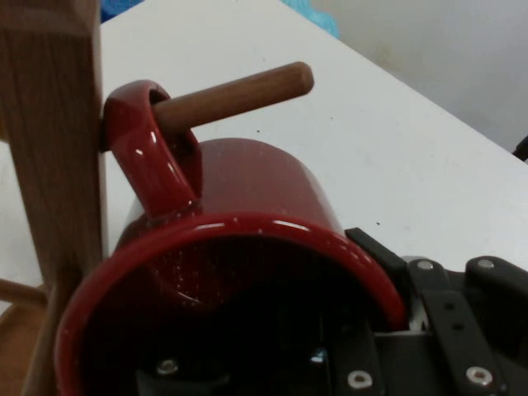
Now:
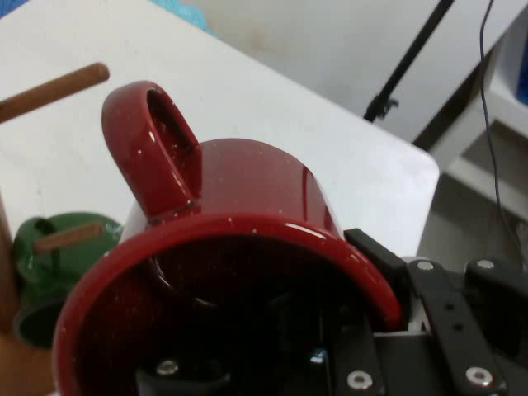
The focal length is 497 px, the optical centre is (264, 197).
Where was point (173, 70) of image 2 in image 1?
hidden
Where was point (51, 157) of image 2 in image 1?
hidden
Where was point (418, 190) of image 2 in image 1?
out of view
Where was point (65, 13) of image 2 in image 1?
[193, 12]
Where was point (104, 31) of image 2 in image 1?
[232, 35]
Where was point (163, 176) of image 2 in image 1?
moved
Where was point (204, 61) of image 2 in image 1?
[337, 77]
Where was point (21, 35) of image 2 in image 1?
[145, 32]
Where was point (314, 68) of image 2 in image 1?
[445, 95]
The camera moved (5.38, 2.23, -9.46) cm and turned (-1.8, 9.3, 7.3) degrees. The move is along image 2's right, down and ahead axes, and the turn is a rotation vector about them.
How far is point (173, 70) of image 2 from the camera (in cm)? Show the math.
In image 1: hidden, so can't triangulate
Depth ≈ 66.4 cm
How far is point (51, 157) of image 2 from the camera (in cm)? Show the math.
In image 1: hidden, so can't triangulate
Depth ≈ 53.6 cm
